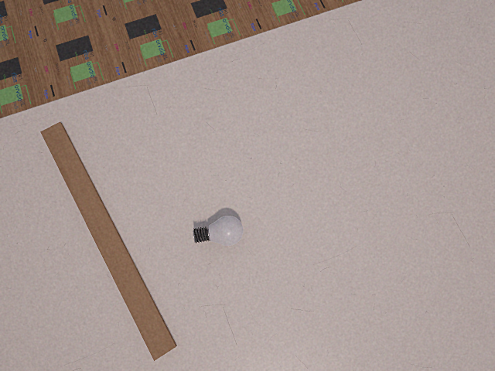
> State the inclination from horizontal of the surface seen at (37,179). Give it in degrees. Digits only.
0
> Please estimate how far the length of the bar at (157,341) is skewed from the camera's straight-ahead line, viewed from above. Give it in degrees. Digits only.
33
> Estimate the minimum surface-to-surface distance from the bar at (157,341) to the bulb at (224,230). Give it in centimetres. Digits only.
4.9
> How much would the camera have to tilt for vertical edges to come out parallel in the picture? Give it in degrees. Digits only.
76
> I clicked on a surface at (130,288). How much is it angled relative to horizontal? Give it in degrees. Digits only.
0
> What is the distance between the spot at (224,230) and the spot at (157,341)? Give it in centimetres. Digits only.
9.4
